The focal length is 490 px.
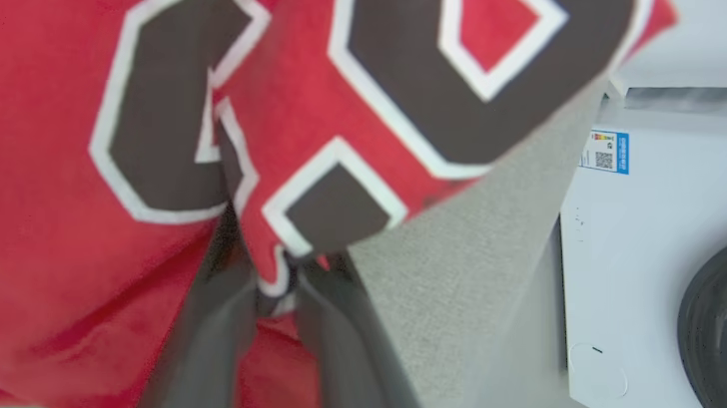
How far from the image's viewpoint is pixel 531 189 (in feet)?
0.846

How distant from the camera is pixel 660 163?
0.814 m

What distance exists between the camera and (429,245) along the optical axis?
8.63 inches

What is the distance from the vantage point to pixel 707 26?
0.698 m

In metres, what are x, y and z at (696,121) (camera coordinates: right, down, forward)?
(0.484, -0.124, 0.799)

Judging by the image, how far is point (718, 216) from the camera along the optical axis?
0.782 meters

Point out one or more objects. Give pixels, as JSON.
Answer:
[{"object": "white washing machine", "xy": [630, 272]}]

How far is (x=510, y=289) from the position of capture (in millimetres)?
261

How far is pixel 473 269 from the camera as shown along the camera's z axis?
241 mm

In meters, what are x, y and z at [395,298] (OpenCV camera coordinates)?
(0.012, 0.039, 0.212)

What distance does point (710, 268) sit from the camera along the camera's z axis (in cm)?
79.5
